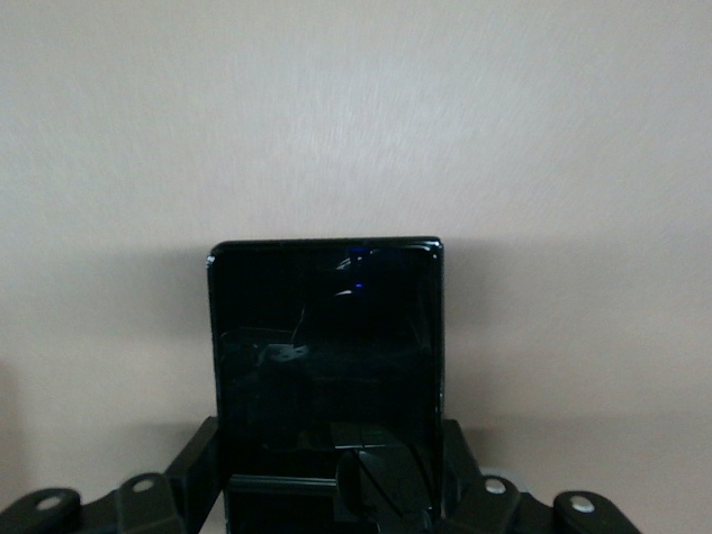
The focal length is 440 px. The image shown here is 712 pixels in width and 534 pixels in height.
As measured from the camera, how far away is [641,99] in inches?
5.31

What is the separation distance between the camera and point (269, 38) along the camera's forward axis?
0.442 feet

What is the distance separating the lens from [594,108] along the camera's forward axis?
0.14 metres

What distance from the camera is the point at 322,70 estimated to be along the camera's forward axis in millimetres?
136

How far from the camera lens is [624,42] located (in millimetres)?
133

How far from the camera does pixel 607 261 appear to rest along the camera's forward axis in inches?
5.58

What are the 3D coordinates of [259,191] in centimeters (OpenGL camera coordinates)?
(-3.1, 2.4, -14.1)

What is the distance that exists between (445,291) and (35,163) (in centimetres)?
14.0

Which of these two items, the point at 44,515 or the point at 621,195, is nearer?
the point at 44,515

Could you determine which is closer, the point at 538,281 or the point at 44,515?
the point at 44,515

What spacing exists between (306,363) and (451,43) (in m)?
0.11

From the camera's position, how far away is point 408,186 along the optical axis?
140 mm

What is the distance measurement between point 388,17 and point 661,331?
0.14 meters

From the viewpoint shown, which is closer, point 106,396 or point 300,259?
point 300,259

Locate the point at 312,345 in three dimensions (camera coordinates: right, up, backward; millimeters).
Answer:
(-13, -23, -125)

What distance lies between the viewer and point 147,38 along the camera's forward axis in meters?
0.14

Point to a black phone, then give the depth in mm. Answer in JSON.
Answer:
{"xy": [325, 369], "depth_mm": 126}

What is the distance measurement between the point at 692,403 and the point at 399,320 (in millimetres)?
111
